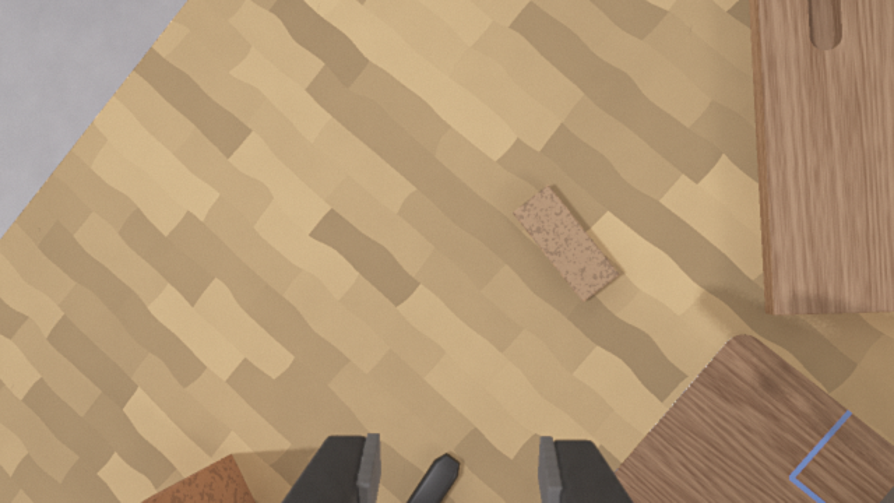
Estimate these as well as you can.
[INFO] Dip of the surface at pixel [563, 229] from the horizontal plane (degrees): 0
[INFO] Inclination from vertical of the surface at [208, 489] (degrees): 0
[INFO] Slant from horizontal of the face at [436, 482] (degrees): 0
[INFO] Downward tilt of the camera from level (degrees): 81
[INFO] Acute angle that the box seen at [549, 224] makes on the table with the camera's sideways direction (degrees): 52
